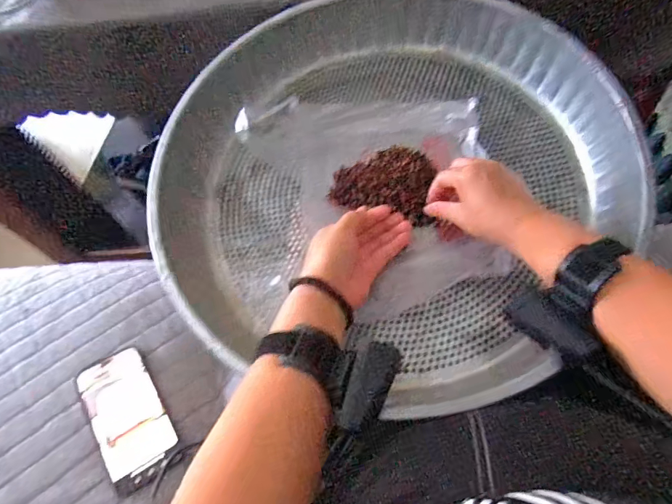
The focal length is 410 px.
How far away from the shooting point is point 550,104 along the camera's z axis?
1.586 feet

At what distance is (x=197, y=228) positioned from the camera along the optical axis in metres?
0.50

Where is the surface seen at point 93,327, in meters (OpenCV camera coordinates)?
(-0.326, 0.102, 0.584)

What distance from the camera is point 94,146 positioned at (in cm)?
146.9

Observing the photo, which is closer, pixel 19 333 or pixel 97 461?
pixel 97 461

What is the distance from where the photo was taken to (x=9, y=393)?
21.18 inches

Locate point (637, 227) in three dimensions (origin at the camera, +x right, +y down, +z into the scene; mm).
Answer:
(278, -22, 357)

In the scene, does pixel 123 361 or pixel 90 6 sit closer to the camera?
pixel 123 361

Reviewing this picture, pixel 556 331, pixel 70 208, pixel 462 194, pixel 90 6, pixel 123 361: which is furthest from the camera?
pixel 70 208

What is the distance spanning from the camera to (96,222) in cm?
110.3

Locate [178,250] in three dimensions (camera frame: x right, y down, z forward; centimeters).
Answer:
(-17.6, -0.2, 48.0)

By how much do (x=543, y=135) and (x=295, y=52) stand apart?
33.9 cm

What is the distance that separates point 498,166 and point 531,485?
0.881ft

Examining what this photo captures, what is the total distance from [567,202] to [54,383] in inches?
25.85

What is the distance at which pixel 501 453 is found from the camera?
0.947 ft

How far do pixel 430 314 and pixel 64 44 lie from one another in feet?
2.13

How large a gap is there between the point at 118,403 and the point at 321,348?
12.99 inches

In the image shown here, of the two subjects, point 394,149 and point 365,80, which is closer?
point 394,149

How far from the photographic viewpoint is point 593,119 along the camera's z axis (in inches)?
17.29

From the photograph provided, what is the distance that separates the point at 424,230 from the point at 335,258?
0.14 metres

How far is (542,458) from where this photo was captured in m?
0.28

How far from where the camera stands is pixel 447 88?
53.7 cm

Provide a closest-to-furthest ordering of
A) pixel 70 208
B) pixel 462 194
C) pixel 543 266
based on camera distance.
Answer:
pixel 543 266
pixel 462 194
pixel 70 208
